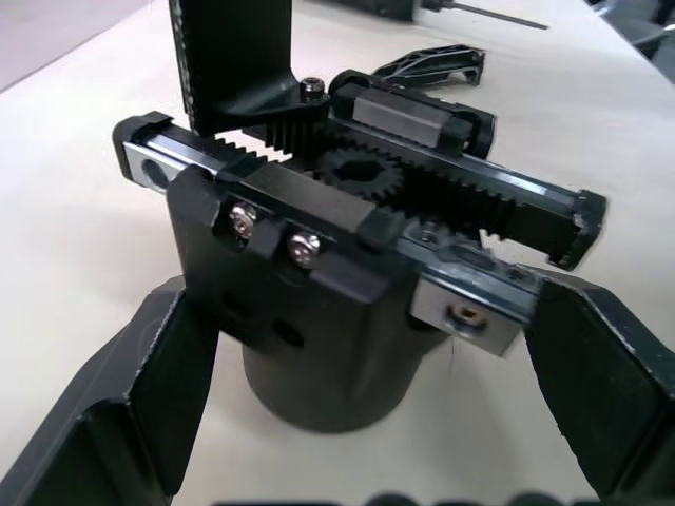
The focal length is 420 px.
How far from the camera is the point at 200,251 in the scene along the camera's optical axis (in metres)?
0.07

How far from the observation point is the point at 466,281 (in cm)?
6.1

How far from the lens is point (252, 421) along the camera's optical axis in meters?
0.10

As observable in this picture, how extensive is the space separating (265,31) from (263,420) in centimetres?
8.7

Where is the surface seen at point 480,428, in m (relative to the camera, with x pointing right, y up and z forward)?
(0.036, -0.044, 0.102)

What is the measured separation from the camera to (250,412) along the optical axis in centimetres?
10.2

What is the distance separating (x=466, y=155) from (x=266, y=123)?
0.137 ft

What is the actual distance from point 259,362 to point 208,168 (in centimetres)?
3.9

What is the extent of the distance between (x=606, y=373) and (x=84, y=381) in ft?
0.27

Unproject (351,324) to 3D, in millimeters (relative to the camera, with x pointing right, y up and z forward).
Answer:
(2, -11, 63)

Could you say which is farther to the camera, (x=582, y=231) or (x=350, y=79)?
(x=350, y=79)

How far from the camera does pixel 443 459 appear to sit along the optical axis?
9.8 cm

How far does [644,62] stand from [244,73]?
356 millimetres

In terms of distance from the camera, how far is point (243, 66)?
81 mm

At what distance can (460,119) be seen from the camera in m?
0.08

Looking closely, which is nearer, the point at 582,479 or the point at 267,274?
the point at 267,274

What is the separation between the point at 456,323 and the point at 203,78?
0.200 ft

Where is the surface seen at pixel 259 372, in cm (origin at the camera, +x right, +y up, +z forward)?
(-1.6, -2.7, 9.0)

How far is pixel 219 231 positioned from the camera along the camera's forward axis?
6.6 centimetres

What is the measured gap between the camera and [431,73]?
249 millimetres

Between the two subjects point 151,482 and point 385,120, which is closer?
point 151,482
